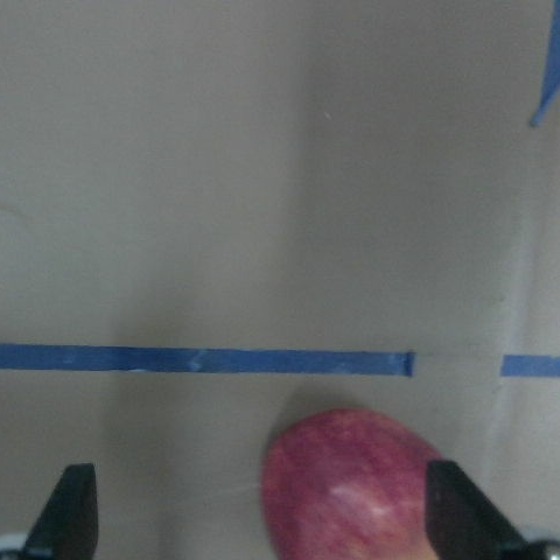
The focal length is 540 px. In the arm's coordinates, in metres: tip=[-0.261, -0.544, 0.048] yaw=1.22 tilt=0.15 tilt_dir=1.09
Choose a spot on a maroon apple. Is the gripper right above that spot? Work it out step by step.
Maroon apple: pixel (343, 477)
Where the gripper would land: (225, 404)
Offset right in the image ≈ 0.033 m
Offset up in the image ≈ -0.012 m
Image right, in the arm's axes = (cos(yaw), sin(yaw)) = (cos(1.22), sin(1.22)) = (0.344, 0.939)
Image up, in the arm's axes = (-sin(yaw), cos(yaw)) = (-0.939, 0.344)
Move = offset right × image right + offset up × image up = 0.033 × (0.344, 0.939) + (-0.012) × (-0.939, 0.344) = (0.023, 0.027) m
New position = tip + move = (-0.261, -0.544) + (0.023, 0.027) = (-0.238, -0.517) m
Length of the move = √(0.023² + 0.027²) = 0.035 m
Lined up (within 0.02 m)? 0.035 ≥ 0.02, so no
